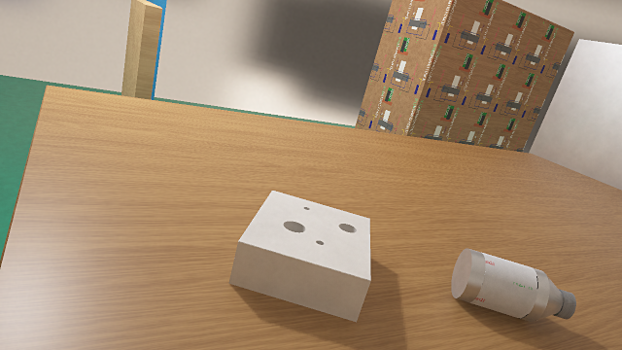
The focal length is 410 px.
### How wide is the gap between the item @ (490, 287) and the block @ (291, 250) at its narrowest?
11.1 cm

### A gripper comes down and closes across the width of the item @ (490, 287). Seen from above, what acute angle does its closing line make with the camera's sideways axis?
85°

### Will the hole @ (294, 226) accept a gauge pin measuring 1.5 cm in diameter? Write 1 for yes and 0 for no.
1

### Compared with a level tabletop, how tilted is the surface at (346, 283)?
90°

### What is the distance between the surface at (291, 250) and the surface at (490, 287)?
22.2 cm

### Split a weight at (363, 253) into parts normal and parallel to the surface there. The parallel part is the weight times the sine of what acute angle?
0°

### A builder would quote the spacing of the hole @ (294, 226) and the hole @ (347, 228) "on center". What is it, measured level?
6.6 cm

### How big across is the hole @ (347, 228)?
2.1 cm

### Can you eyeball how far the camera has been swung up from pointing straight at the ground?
72°

